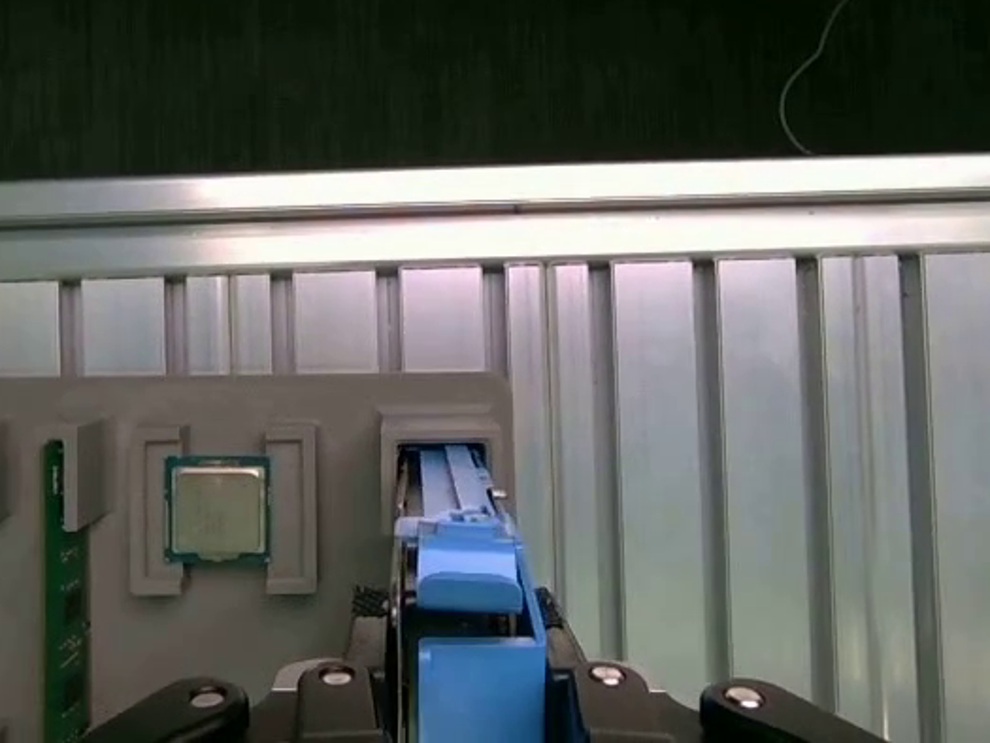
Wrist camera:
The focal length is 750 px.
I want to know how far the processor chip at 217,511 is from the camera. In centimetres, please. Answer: Roughly 25.7cm.
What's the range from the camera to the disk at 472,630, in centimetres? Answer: The depth is 12.7cm.
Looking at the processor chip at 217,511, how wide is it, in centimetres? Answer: roughly 3.6cm
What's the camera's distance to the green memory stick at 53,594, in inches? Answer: The green memory stick at 53,594 sits about 9.7in away.
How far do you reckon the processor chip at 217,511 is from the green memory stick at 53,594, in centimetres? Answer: They're about 5.9cm apart.
